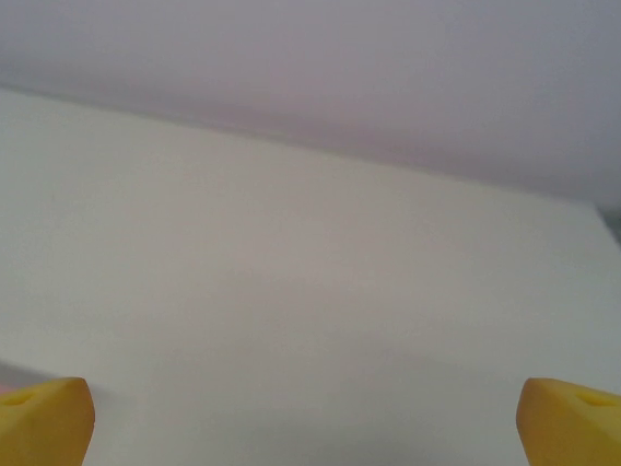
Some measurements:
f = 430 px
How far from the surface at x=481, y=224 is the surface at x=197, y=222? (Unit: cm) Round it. 25
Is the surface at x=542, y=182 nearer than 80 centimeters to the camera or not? yes
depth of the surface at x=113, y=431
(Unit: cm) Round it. 21
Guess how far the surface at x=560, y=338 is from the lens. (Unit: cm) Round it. 29
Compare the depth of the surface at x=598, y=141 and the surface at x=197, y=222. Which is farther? surface at x=598, y=141
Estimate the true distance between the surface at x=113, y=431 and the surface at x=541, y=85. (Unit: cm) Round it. 46
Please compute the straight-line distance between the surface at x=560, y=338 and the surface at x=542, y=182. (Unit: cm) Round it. 24
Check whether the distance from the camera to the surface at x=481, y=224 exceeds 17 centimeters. yes
